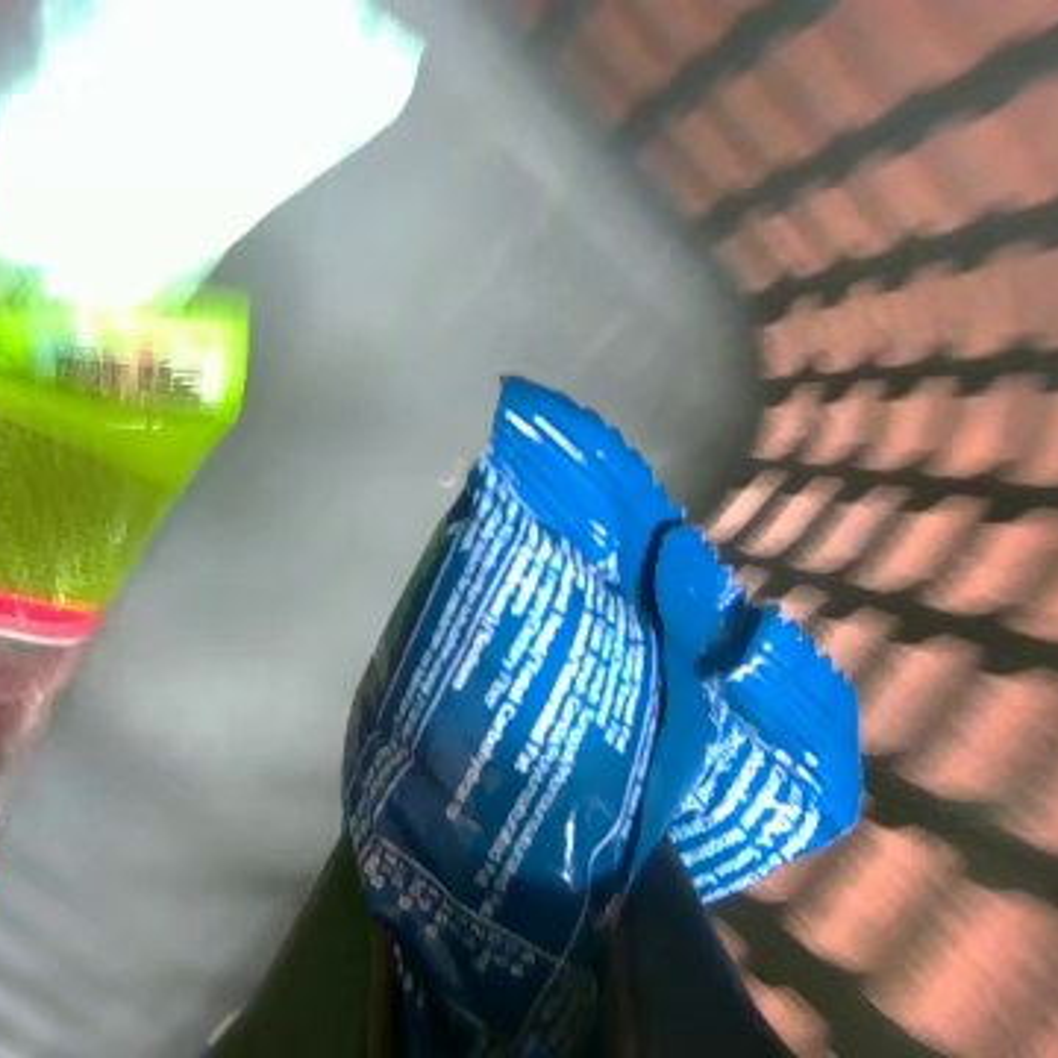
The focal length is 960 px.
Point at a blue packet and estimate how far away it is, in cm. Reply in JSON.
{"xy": [603, 715], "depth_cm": 6.3}
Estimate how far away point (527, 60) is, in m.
0.269
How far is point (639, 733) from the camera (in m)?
0.063
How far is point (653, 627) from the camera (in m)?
0.068
